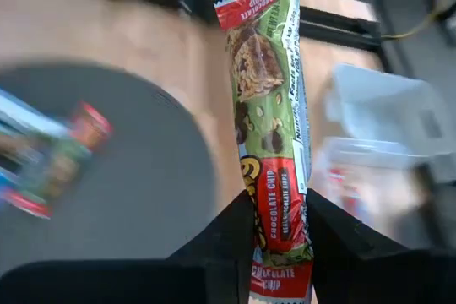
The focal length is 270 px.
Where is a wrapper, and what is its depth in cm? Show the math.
Location: (259, 21)
Opposite edges: (240, 153), (309, 148)
Apparent size = sqrt((309 - 240)**2 + (153 - 148)**2) = 69 px
Physical size ~ 2.4 cm
Distance = focal length * physical size / apparent size = 270 * 2.4 / 69 = 9.4 cm
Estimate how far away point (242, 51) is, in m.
0.102
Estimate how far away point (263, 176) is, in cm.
8.9
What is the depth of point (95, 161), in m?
0.329
